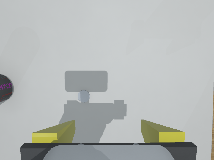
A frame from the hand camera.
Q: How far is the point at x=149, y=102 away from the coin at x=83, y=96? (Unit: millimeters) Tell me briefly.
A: The estimated distance from the coin at x=83, y=96 to the point at x=149, y=102 is 126 mm.
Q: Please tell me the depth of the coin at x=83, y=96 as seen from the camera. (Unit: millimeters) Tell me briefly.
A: Measured from the camera, the coin at x=83, y=96 is 266 mm away.
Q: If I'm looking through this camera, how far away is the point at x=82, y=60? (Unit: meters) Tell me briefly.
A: The point at x=82, y=60 sits 0.26 m from the camera.
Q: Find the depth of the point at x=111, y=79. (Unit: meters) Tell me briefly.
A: The distance from the camera to the point at x=111, y=79 is 0.26 m.
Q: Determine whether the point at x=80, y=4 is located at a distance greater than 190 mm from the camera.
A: yes
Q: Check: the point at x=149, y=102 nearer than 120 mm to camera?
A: no
